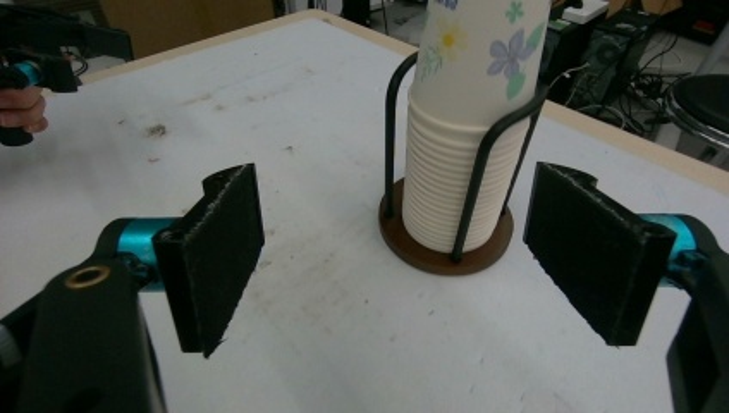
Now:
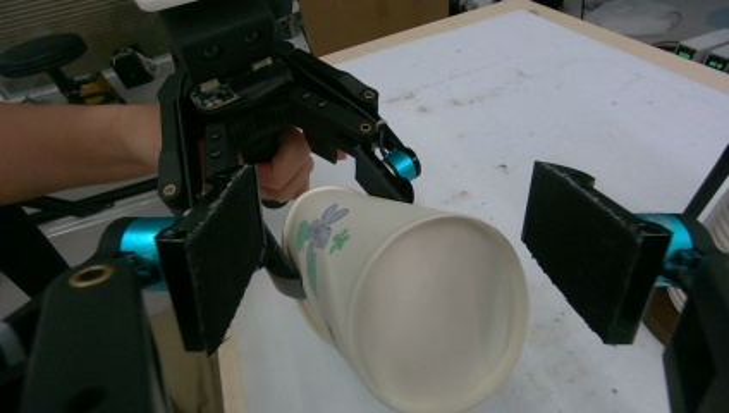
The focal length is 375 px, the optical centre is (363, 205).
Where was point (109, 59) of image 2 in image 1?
out of view
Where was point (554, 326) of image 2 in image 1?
[324, 265]
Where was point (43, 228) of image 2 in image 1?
out of view
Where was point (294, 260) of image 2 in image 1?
moved
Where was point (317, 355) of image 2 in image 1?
hidden
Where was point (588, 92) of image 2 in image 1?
[361, 82]
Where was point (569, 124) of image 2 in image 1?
[345, 109]
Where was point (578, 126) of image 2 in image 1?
[352, 109]
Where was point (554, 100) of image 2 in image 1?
[334, 91]
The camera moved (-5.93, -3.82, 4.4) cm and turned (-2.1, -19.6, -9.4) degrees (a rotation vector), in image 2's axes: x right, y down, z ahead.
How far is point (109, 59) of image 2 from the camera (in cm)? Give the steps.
Match in image 1: out of view, so can't triangulate
Depth by eye ≈ 179.8 cm
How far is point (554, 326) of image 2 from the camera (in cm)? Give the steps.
Match in image 1: (324, 265)
Lens distortion: small
Without the rotation = (324, 265) rotated by (2.1, 19.6, 9.4) degrees = (445, 255)
Shift in x = 445 - 554 = -109 px
Pixels from centre = 445 - 363 = 82 px
Depth = (focal length × move right - pixels from centre × move ahead) / shift = (375 × (-5.93) - 82 × 4.4) / (-109) = (-2223.75 - 360.8) / (-109) = -2584.55 / (-109) = 23.7 cm
